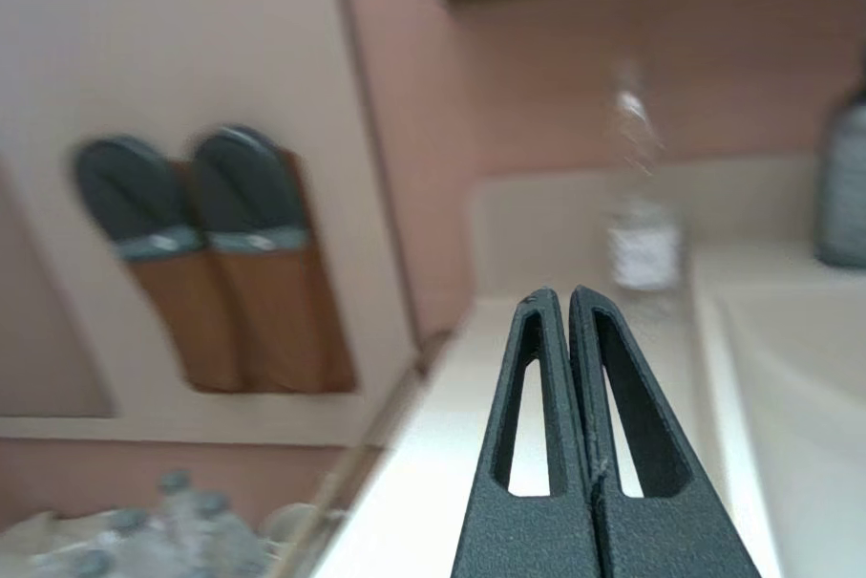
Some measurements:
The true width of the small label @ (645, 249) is 61 mm.
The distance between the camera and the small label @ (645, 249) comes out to 561 mm.
